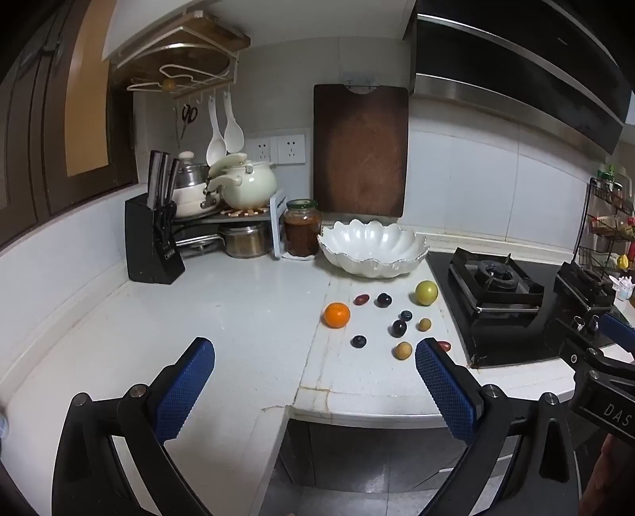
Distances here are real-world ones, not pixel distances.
A straight line from the spot at (360, 379) to the spot at (249, 448) would be 17.7 centimetres long.
The spot at (349, 95) appears at a camera distance of 54.1 centimetres.
The estimated distance from the spot at (349, 95) to the spot at (121, 178) is 74.4 centimetres.
The straight-line distance between the spot at (357, 355) and the spot at (290, 239) is 38.3 centimetres.
Between the spot at (249, 448) and the spot at (489, 268), the one lying at greater depth is the spot at (489, 268).
The spot at (121, 178) is farther from the camera than the spot at (360, 379) by 25.2 centimetres.
In this image, the depth of the spot at (290, 239) is roughly 64.7 centimetres.
From the viewpoint of this photo, the spot at (357, 355) is 35.6 centimetres away.
